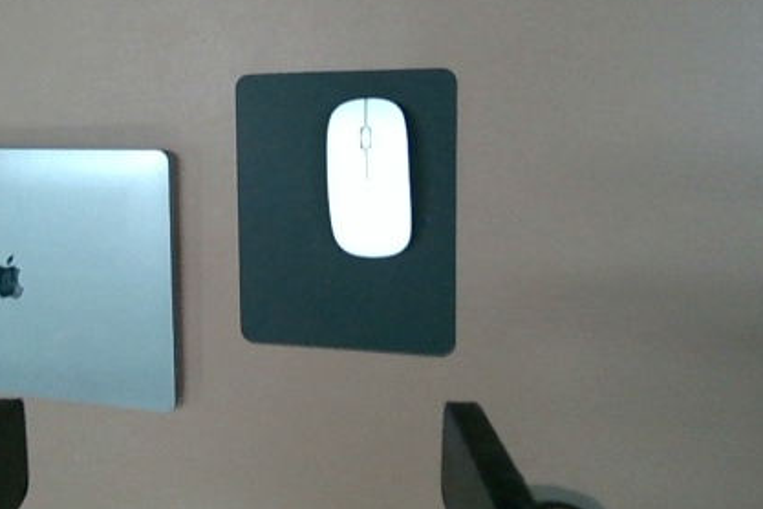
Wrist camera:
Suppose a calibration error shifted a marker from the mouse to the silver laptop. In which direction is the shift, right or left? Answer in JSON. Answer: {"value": "left"}
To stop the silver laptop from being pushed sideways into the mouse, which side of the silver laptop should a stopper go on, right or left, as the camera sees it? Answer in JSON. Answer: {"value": "right"}
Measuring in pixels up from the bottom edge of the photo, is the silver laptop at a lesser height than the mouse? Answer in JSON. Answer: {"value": "yes"}
